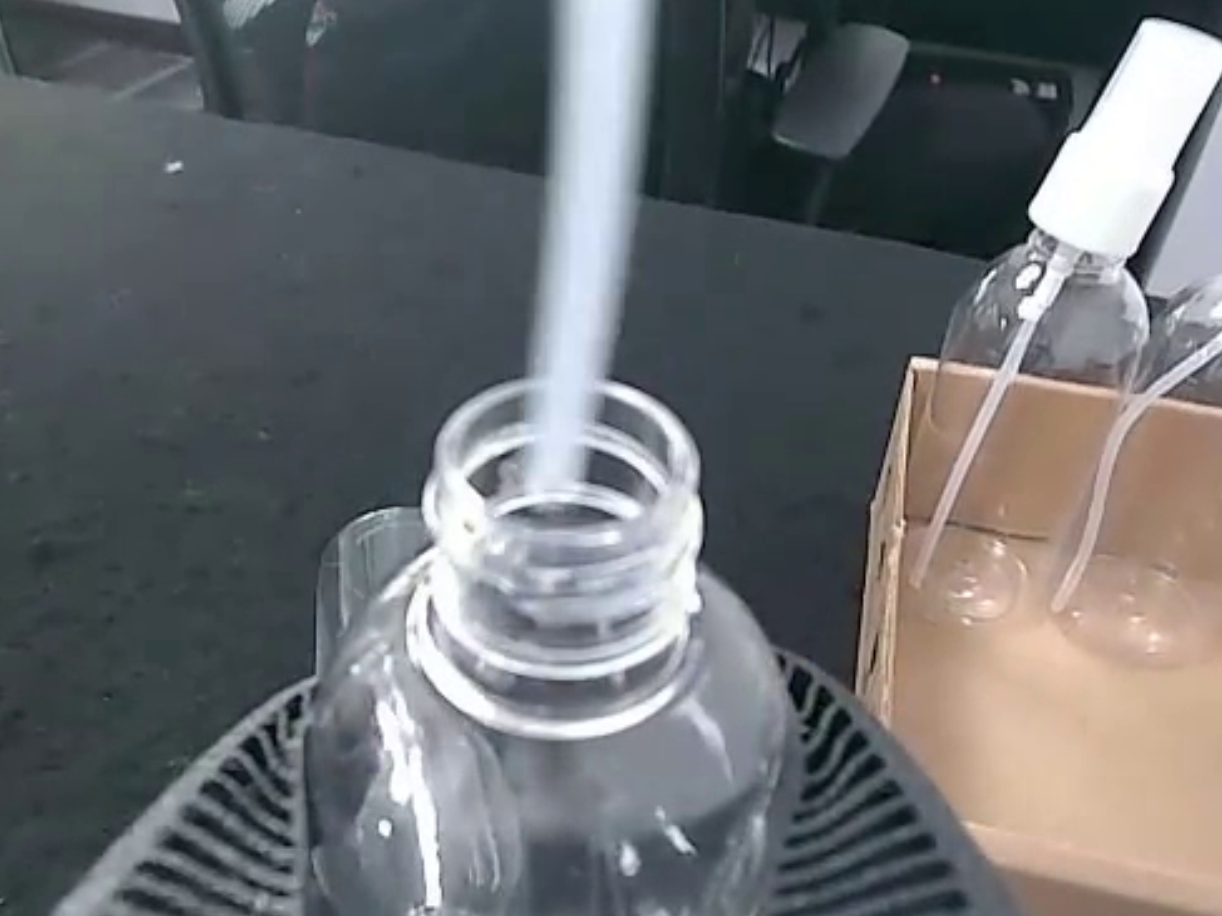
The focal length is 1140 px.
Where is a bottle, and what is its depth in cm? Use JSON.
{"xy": [1055, 312], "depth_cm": 24.6}
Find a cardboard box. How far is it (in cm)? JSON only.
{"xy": [1183, 821], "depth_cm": 24.0}
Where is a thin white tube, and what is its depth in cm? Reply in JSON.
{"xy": [1062, 262], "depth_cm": 23.7}
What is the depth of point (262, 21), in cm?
83.5
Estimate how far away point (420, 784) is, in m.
0.10
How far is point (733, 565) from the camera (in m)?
0.29
